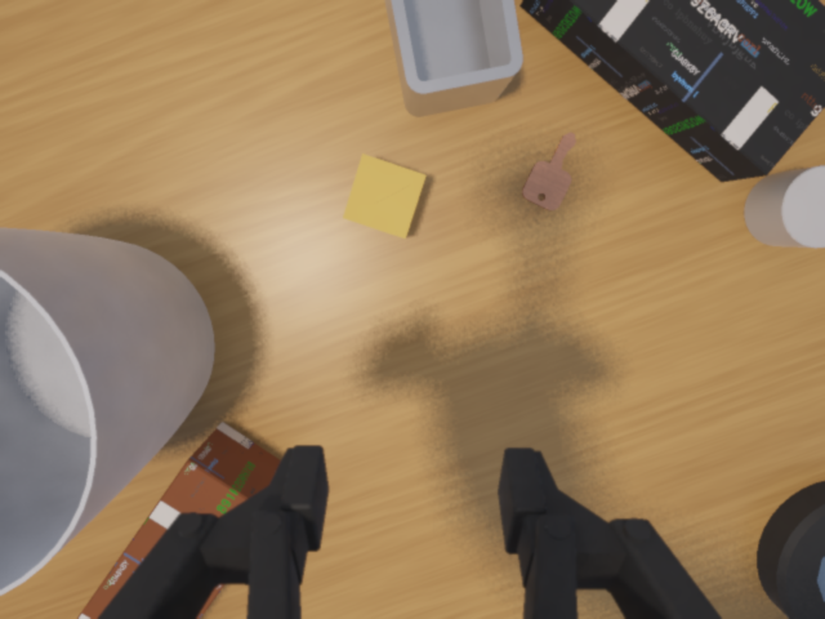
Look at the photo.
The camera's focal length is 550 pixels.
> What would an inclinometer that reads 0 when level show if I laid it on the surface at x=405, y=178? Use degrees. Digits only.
0
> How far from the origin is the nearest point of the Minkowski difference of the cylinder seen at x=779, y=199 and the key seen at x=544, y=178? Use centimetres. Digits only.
9
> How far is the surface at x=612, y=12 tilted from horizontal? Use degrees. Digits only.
0
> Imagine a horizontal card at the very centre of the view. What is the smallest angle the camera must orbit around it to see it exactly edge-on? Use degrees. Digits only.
82
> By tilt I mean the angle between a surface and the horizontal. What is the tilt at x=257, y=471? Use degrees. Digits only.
90
